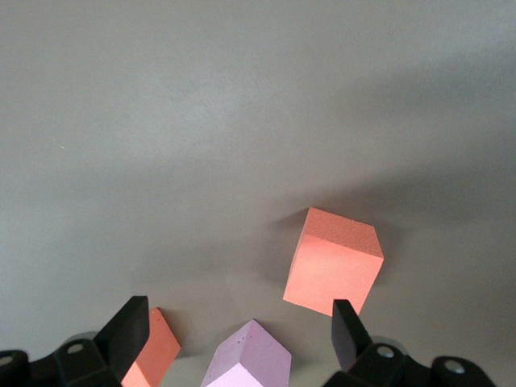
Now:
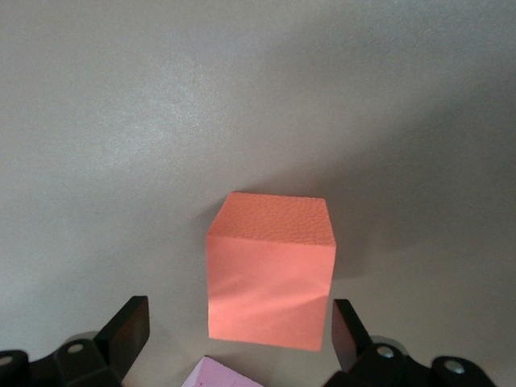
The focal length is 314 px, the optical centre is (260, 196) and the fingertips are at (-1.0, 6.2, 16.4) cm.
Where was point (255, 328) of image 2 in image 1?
[316, 300]
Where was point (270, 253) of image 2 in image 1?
[341, 253]
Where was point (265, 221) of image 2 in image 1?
[338, 233]
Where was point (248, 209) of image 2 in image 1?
[325, 222]
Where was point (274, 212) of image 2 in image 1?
[342, 228]
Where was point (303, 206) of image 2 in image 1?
[360, 229]
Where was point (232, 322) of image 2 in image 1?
[302, 292]
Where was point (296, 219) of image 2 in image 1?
[357, 236]
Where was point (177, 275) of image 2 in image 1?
[253, 255]
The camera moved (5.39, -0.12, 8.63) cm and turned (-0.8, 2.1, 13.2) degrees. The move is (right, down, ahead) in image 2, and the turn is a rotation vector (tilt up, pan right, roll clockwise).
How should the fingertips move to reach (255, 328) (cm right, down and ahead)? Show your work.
Same point in image 1: (316, 300)
Lens distortion: small
Without the rotation = (316, 300) rotated by (0.8, -2.1, -13.2) degrees = (326, 280)
Shift in x = 326 - 255 = 71 px
Pixels from centre = 326 - 260 = 66 px
Depth = (focal length * move right - pixels from centre * move ahead) / shift = (314 * 5.39 - 66 * 8.63) / 71 = (1692.46 - 569.58) / 71 = 1122.88 / 71 = 15.8 cm
Right of the camera = (x - centre x) * depth / focal length = (255 - 260) * 15.8 / 314 = -0.3 cm
Down from the camera = (y - centre y) * depth / focal length = (328 - 196) * 15.8 / 314 = 6.6 cm
From the fingertips = (right, down, depth) - fingertips = (-0.3, 6.6, 15.8) - (-1.0, 6.2, 16.4) = (0.7, 0.4, -0.6) cm
Would closing now pinch that exact spot? yes
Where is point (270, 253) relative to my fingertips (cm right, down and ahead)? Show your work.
Same point in image 1: (341, 253)
Lens distortion: small
Without the rotation = (341, 253) rotated by (0.8, -2.1, -13.2) degrees = (339, 230)
Shift in x = 339 - 270 = 69 px
Pixels from centre = 339 - 260 = 79 px
Depth = (focal length * move right - pixels from centre * move ahead) / shift = (314 * 5.39 - 79 * 8.63) / 69 = (1692.46 - 681.77) / 69 = 1010.69 / 69 = 14.6 cm
Right of the camera = (x - centre x) * depth / focal length = (270 - 260) * 14.6 / 314 = 0.5 cm
Down from the camera = (y - centre y) * depth / focal length = (253 - 196) * 14.6 / 314 = 2.7 cm
From the fingertips = (right, down, depth) - fingertips = (0.5, 2.7, 14.6) - (-1.0, 6.2, 16.4) = (1.5, -3.5, -1.8) cm
Would closing now pinch that exact spot? no
